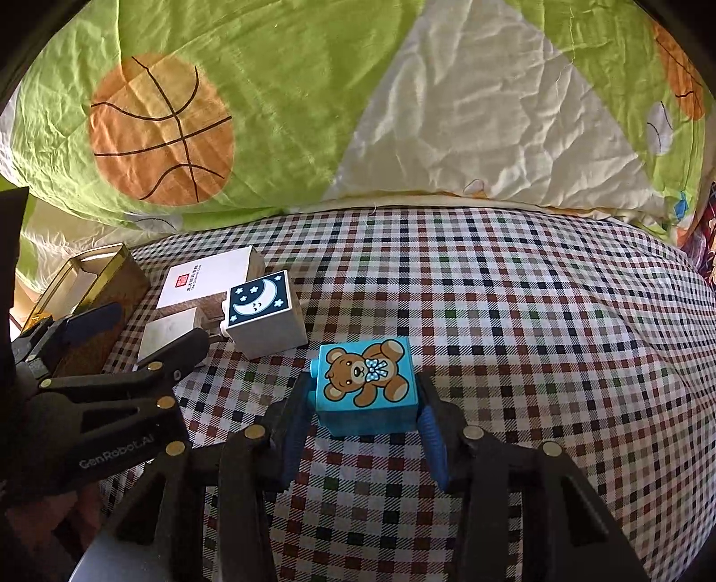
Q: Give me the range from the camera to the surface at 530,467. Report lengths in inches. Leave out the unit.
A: 2.4
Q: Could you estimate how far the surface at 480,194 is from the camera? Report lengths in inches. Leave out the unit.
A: 8.1
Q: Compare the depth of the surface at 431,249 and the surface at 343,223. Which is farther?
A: surface at 343,223
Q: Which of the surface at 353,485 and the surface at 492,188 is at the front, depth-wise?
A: surface at 353,485
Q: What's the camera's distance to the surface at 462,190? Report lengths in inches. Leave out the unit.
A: 8.1
